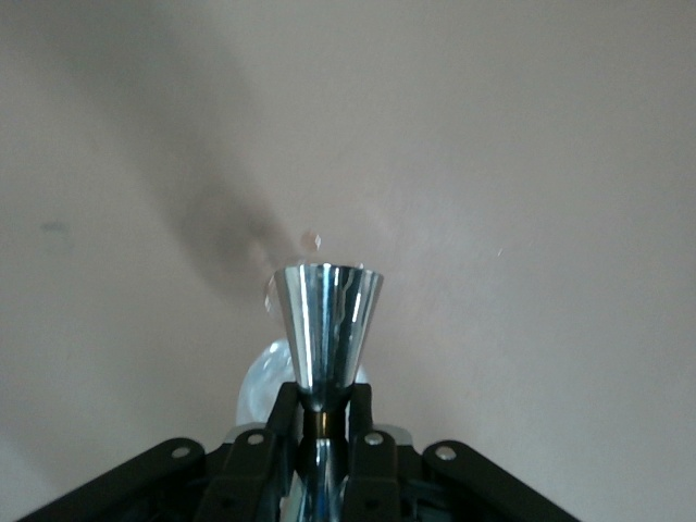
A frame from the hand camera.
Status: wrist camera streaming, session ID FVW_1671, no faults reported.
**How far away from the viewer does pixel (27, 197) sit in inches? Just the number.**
12.5

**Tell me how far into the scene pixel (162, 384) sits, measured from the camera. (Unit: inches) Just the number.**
15.5

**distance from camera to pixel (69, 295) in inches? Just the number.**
13.8

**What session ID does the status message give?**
FVW_1671

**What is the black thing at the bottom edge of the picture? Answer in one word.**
Gripper

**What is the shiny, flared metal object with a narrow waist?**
a metal jigger

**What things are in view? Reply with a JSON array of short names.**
["silver metal jigger", "black gripper", "clear rounded object", "plain pale surface"]

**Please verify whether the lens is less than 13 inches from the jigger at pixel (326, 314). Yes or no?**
Yes

